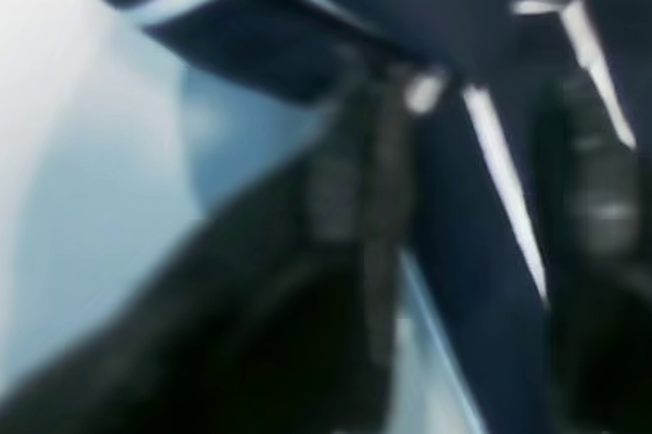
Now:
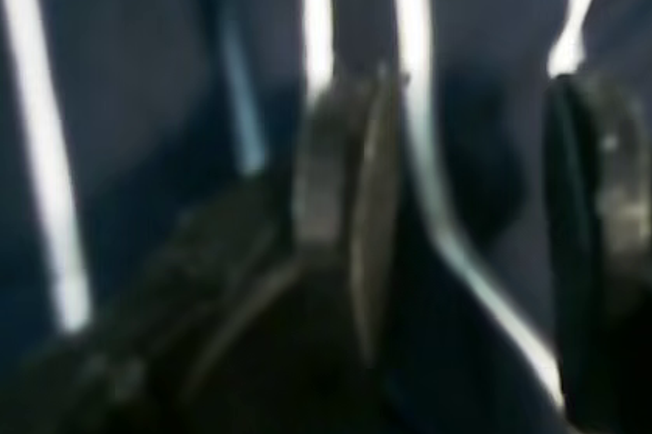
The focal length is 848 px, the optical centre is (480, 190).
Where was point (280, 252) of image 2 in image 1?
on the gripper
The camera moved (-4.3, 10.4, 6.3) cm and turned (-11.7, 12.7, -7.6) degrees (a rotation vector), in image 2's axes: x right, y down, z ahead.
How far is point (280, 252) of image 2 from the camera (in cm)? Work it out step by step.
In image 1: it moves with the camera, so can't triangulate
Depth ≈ 8.2 cm
